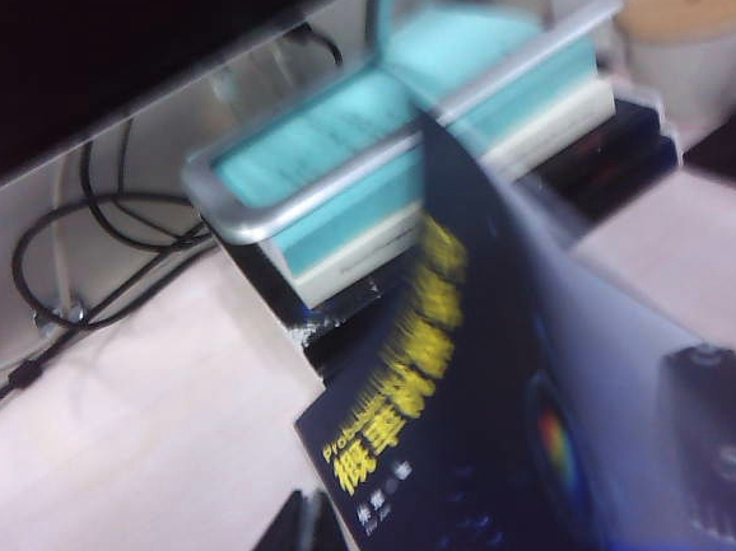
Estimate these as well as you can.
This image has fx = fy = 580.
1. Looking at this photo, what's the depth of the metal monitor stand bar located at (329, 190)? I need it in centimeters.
Maybe 34.0 cm.
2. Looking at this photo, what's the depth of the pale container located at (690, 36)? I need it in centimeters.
Maybe 39.1 cm.
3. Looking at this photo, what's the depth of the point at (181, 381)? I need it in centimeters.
Maybe 41.5 cm.
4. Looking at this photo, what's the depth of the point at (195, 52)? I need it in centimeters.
Maybe 32.3 cm.
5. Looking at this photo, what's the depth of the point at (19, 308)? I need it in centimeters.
Maybe 49.4 cm.
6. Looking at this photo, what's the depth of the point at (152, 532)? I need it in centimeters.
Maybe 33.0 cm.
